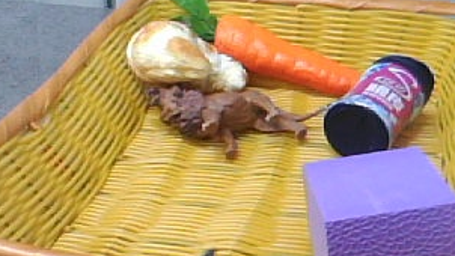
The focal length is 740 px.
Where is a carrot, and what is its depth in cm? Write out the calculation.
Position in the image: (237, 36)
Edge pixels: (244, 65), (263, 27)
Apparent size = √((263 - 244)² + (65 - 27)²) = 42 px
Physical size ≈ 3.5 cm
Depth = focal length × physical size / apparent size = 740 × 3.5 / 42 = 61.7 cm
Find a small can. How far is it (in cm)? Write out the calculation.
Position in the image: (363, 122)
Edge pixels: (335, 150), (423, 63)
Apparent size = √((423 - 335)² + (150 - 63)²) = 124 px
Physical size ≈ 8.8 cm
Depth = focal length × physical size / apparent size = 740 × 8.8 / 124 = 52.5 cm
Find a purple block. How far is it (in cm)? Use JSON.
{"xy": [384, 210], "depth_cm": 32.8}
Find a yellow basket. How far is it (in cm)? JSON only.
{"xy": [83, 205], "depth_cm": 45.3}
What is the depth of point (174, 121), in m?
0.522
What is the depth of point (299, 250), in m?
0.414
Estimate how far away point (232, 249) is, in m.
0.415
